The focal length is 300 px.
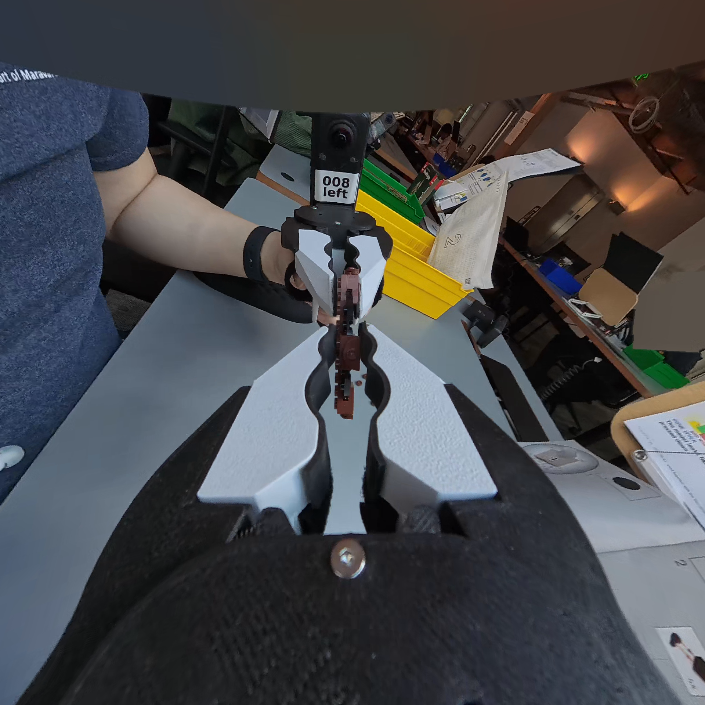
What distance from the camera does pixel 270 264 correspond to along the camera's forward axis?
33.4 cm

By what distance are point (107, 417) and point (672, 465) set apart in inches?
23.52

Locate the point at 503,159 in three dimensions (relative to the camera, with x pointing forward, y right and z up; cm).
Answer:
(116.8, 59.7, 76.0)

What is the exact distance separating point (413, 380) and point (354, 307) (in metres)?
0.062

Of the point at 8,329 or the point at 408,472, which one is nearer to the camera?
the point at 408,472

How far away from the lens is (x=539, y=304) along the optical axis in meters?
2.229

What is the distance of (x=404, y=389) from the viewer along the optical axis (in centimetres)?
9.3

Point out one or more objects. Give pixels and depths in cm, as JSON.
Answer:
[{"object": "paper bag", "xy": [469, 236], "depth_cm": 62.1}, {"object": "table", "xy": [172, 381], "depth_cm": 27.3}]

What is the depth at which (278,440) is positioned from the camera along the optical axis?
0.251 feet

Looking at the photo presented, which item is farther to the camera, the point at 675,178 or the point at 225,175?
the point at 675,178

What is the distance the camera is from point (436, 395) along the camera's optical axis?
9.1cm

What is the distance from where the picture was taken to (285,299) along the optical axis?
0.407 meters

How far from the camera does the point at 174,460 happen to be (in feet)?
0.234

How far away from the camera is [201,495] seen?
0.210 ft

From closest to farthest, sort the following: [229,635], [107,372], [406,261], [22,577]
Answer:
[229,635] → [22,577] → [107,372] → [406,261]

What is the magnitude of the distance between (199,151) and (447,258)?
829 mm

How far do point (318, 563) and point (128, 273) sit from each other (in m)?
0.499

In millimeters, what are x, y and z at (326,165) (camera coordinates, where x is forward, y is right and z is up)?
(251, -22, 158)
